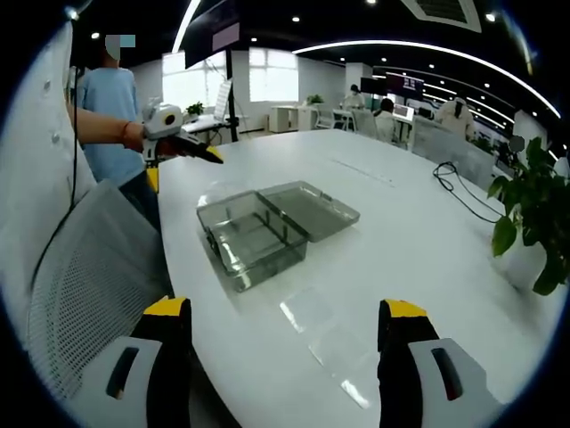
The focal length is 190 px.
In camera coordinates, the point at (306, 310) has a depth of 0.20 m.
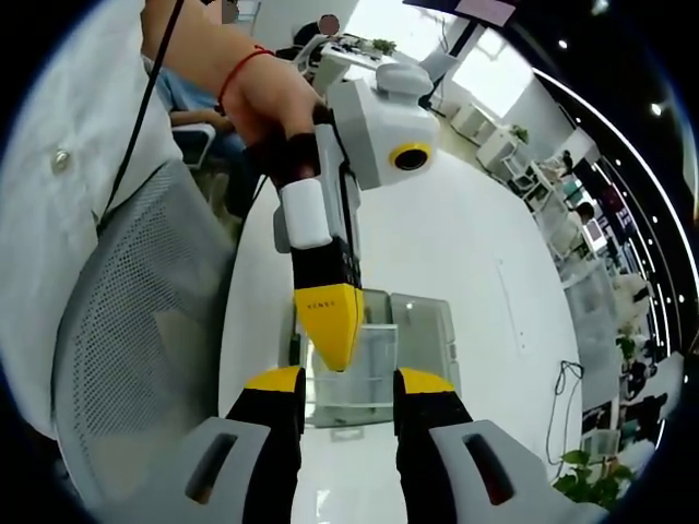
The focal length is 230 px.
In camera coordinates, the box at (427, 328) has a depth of 0.31 m.
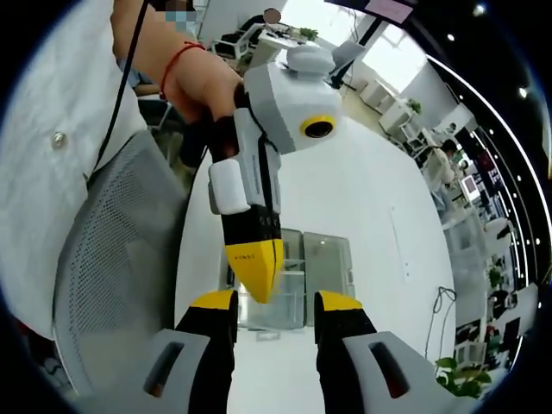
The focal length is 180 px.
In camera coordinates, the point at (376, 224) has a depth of 0.47 m.
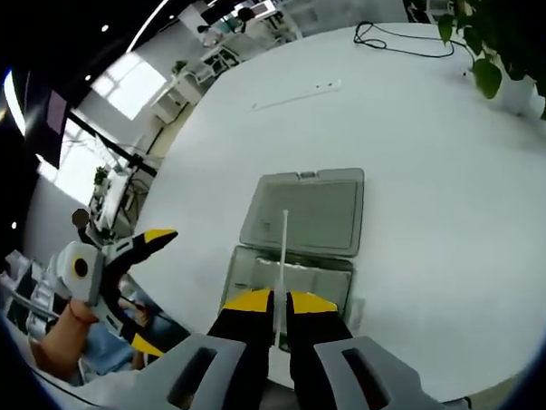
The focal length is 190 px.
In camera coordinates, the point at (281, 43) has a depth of 1.53 m.
